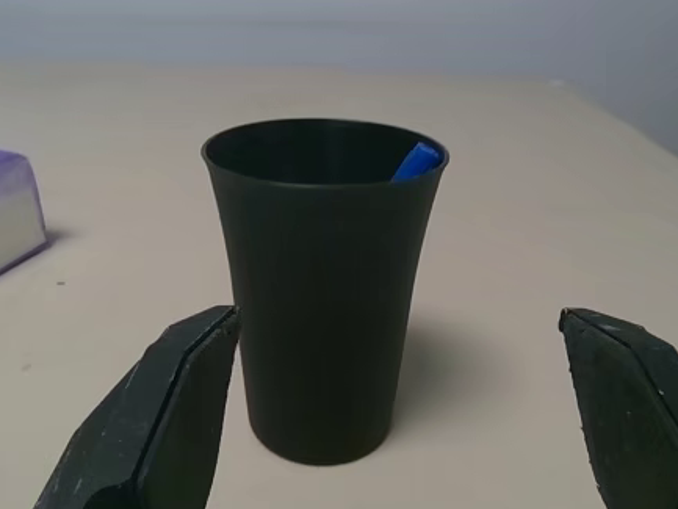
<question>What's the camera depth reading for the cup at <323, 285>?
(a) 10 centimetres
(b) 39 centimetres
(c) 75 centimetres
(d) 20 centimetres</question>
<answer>d</answer>
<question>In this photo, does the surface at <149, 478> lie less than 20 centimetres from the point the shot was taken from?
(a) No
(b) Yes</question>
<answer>b</answer>
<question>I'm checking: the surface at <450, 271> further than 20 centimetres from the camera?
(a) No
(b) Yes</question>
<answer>b</answer>
